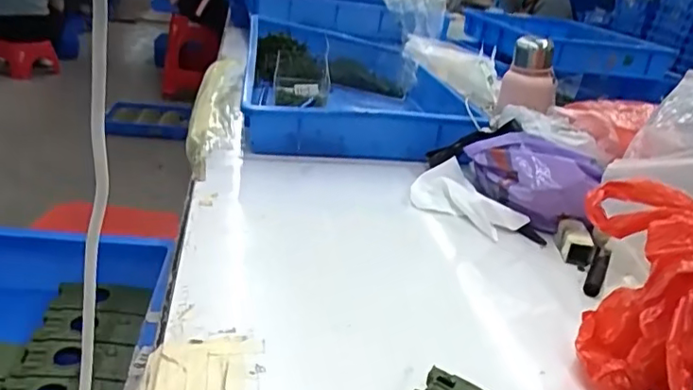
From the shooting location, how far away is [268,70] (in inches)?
41.28

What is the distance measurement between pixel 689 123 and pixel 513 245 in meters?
0.219

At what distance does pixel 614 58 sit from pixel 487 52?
28.6 centimetres

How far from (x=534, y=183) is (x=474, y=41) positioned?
1.127 meters

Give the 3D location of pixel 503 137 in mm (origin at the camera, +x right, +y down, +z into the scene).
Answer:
(193, -71, 709)

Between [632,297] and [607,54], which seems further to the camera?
[607,54]

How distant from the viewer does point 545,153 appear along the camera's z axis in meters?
0.663

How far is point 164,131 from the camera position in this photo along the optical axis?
2.520 meters

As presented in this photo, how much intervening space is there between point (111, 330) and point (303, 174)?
32.7 centimetres

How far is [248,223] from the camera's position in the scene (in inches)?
25.47

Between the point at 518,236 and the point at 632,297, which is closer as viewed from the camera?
the point at 632,297

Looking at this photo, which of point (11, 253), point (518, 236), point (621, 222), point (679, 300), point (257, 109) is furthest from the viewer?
point (257, 109)

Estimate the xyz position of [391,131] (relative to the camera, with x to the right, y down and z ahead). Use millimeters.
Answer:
(65, -91, 828)

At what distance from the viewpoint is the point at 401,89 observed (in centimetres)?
115.6

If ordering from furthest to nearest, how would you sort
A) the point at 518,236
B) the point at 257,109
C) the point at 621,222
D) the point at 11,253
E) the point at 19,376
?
1. the point at 257,109
2. the point at 518,236
3. the point at 11,253
4. the point at 19,376
5. the point at 621,222

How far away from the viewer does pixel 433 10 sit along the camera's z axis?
1.489 meters

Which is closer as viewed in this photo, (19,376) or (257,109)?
(19,376)

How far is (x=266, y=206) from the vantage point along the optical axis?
69.8cm

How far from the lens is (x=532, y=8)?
2.503 metres

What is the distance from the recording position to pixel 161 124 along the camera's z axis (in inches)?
98.48

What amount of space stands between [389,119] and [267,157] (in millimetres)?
178

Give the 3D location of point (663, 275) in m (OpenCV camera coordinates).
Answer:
(0.209, 0.053, 0.380)

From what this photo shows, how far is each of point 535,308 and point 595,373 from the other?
294mm
